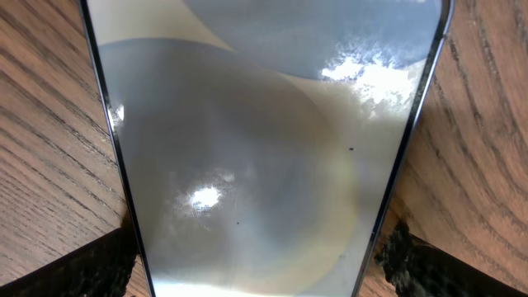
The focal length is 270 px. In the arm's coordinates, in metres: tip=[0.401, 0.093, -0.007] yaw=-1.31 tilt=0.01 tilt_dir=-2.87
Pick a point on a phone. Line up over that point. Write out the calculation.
Phone: at (262, 91)
Spot straight below the gripper: (262, 243)
Gap right in the picture ≈ 0.000 m
Gap up in the picture ≈ 0.055 m
Picture right, in the arm's axes = (cos(yaw), sin(yaw)) = (cos(-1.31), sin(-1.31)) = (0.258, -0.966)
Picture up, in the arm's axes = (-sin(yaw), cos(yaw)) = (0.966, 0.258)
Move = gap right × picture right + gap up × picture up = 0.000 × (0.258, -0.966) + 0.055 × (0.966, 0.258) = (0.053, 0.014) m
Goal = tip + move = (0.401, 0.093) + (0.053, 0.014) = (0.454, 0.107) m
Length of the move = √(0.053² + 0.014²) = 0.055 m
Already lined up (within 0.02 m)? 0.055 ≥ 0.02, so no
